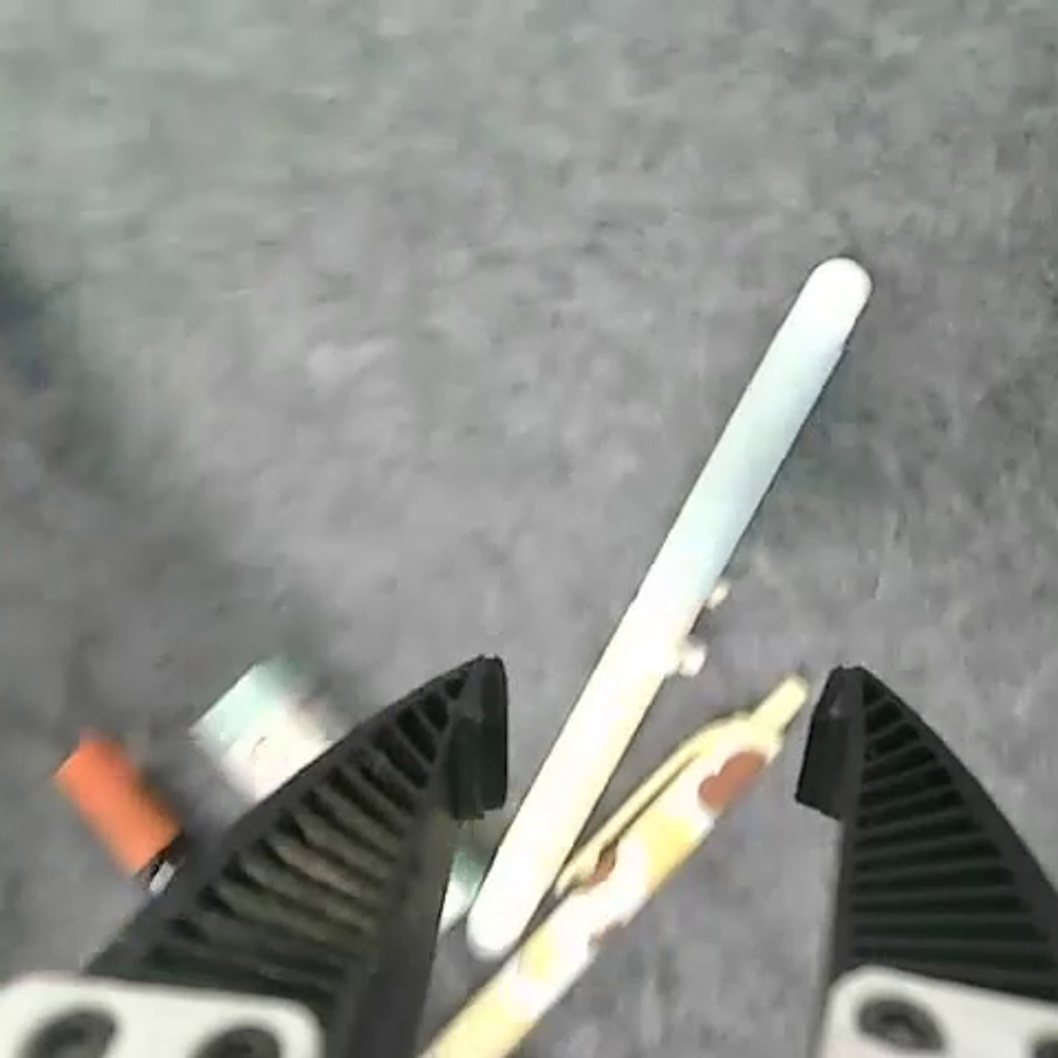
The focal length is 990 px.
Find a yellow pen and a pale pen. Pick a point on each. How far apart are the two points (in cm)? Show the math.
Yellow pen: pixel (629, 862), depth ≈ 18.4 cm
Pale pen: pixel (688, 563), depth ≈ 19.2 cm
Gap in the image plane ≈ 5.6 cm
Depth gap = 19.2 − 18.4 = 0.8 cm
Straight-line distance = √(gap in the image plane² + depth gap²) = √(5.6² + 0.8²) = 5.7 cm
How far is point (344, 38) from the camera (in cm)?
20.2
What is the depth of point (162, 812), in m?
0.199
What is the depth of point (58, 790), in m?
0.202
